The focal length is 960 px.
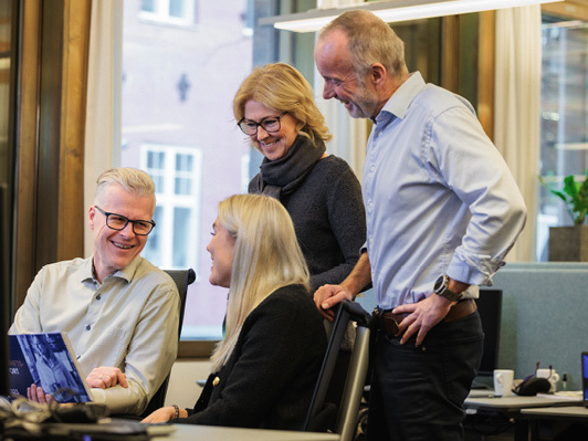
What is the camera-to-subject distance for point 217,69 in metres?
5.53

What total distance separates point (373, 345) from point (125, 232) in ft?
2.72

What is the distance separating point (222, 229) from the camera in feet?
7.69

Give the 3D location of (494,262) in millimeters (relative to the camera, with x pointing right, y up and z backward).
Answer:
(422, -88, -2008)

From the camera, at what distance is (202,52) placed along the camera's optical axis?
5.49m

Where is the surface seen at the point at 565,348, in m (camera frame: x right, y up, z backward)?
(1.26, -0.59, -4.42)

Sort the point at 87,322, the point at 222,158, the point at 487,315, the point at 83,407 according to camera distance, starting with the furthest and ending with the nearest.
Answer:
the point at 222,158
the point at 487,315
the point at 87,322
the point at 83,407

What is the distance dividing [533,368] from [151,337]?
8.28 feet

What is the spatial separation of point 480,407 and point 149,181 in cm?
181

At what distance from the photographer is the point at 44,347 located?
77.9 inches

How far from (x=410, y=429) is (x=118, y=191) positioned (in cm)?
109

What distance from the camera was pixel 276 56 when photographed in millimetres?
5778

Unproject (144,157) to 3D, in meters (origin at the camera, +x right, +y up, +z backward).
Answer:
(-0.82, 0.34, -5.22)

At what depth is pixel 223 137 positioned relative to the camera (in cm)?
554

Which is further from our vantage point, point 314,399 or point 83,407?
point 314,399

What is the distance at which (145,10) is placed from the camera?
17.2ft

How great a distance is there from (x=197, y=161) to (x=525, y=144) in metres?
2.79

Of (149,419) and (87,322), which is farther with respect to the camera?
(87,322)

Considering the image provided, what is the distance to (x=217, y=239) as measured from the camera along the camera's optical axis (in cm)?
235

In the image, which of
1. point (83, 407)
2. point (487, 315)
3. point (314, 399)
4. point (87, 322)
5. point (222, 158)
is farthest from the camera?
point (222, 158)

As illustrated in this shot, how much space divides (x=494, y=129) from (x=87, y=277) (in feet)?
15.7

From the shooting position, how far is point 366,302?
16.8 feet
